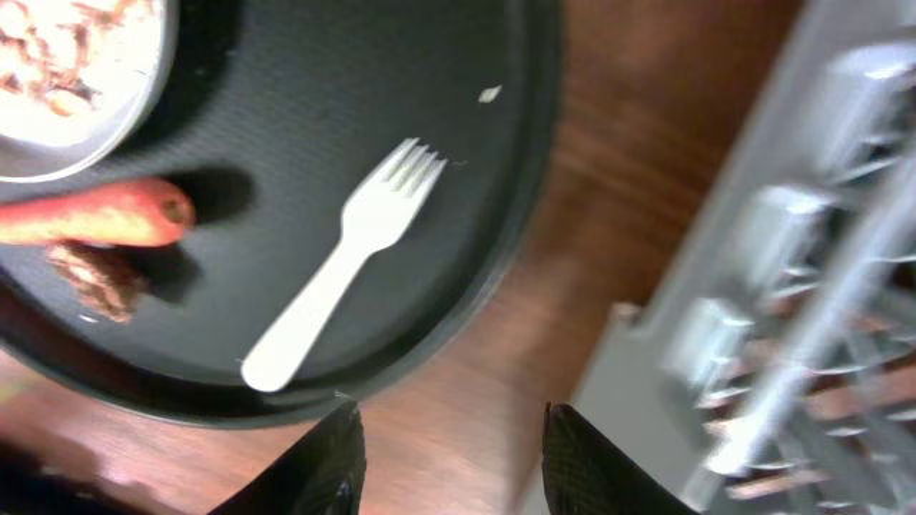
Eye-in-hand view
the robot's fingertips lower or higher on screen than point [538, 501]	higher
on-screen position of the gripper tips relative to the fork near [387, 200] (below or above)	below
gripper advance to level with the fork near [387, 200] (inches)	5
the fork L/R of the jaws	left
